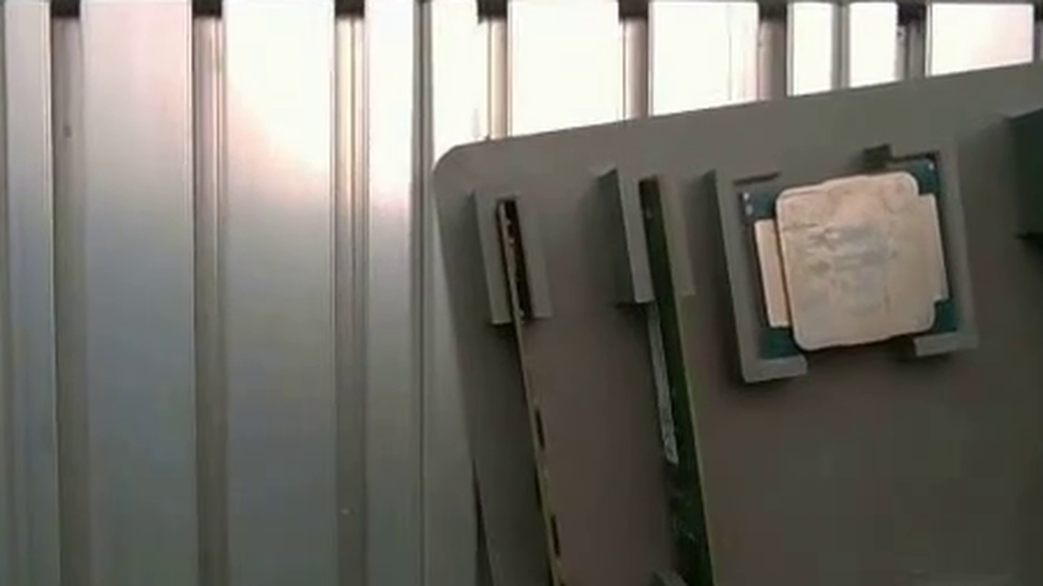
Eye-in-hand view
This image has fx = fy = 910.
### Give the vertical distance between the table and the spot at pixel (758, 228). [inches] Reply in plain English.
It's 0.7 inches up.

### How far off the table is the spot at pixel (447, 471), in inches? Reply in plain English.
Its height is 0.0 inches.

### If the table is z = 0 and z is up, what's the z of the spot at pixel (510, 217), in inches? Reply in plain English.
Its height is 1.1 inches.

